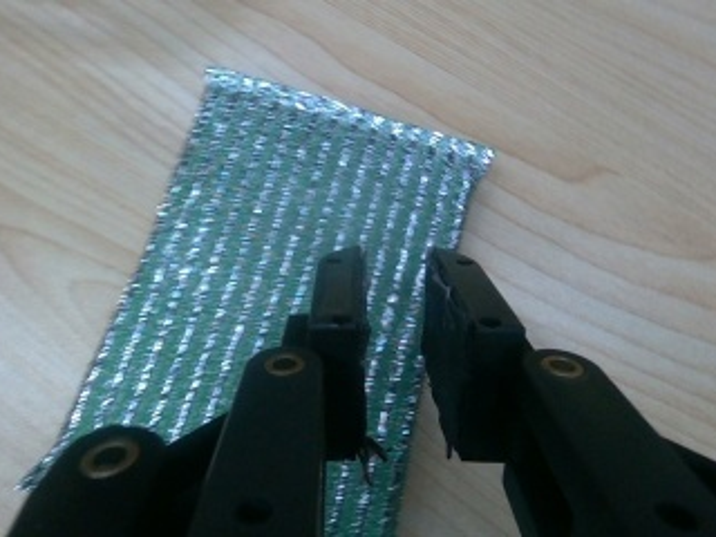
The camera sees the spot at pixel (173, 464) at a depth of 6.0 cm.
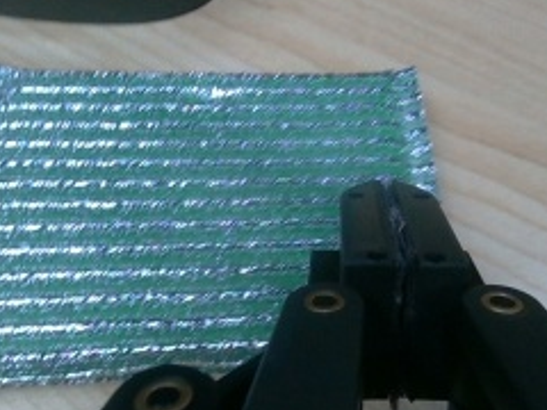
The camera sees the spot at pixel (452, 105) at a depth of 16.4 cm.
